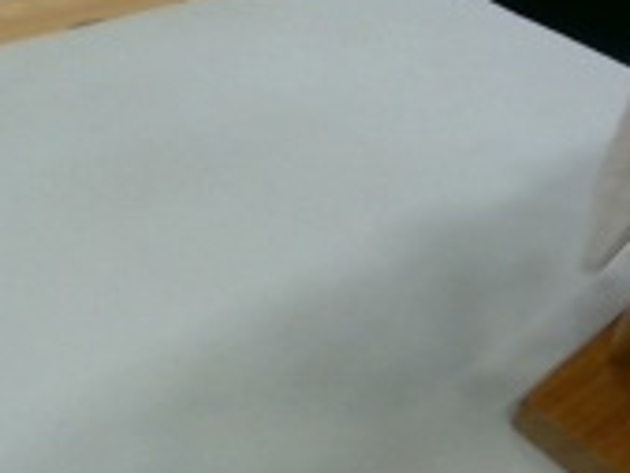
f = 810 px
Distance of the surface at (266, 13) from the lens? 0.513 m.
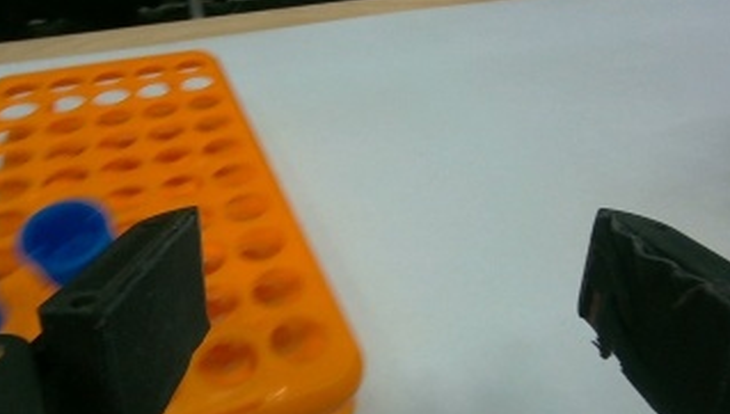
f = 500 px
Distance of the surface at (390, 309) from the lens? 0.225 m.
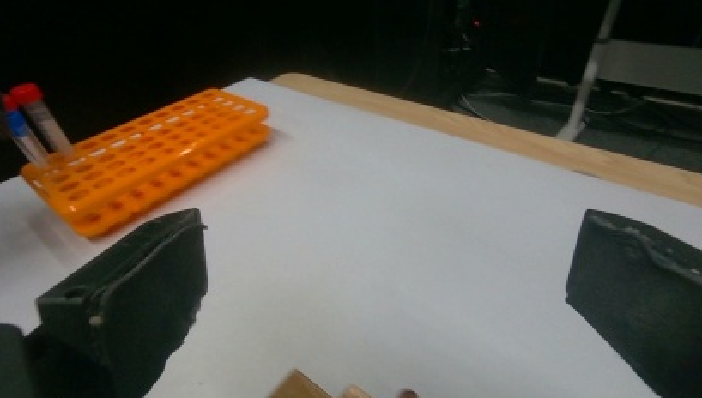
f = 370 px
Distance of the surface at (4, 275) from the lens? 0.328 m.
